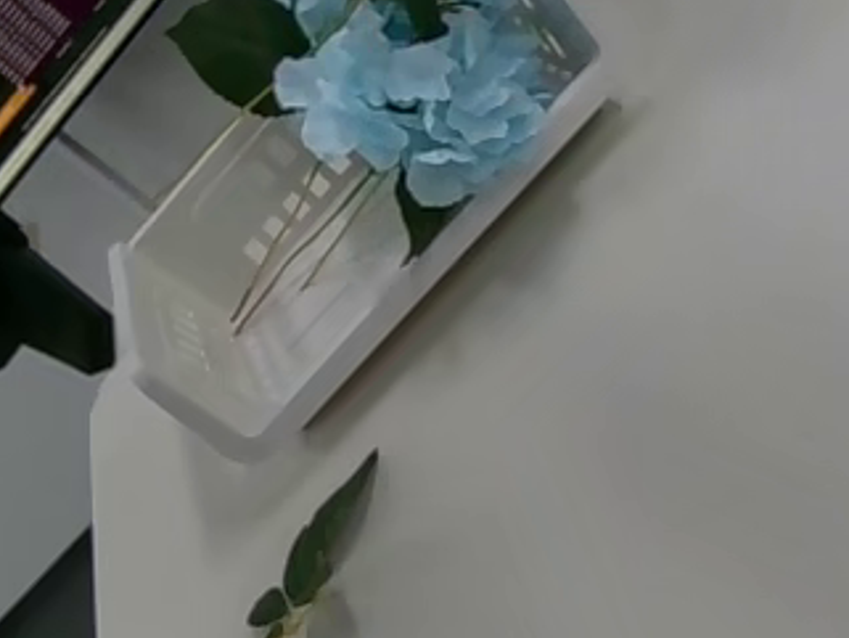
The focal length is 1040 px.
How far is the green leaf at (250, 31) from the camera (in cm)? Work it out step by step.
Real size ≈ 7.0 cm
Opposite edges: (213, 87), (271, 2)
Size in pixels = sqrt((271 - 213)^2 + (87 - 2)^2) = 103 px
Depth = focal length * real size / size in pixels = 1040 * 7.0 / 103 = 70.7 cm
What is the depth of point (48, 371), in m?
2.615
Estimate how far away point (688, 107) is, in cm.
60.3
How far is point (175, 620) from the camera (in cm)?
69.8
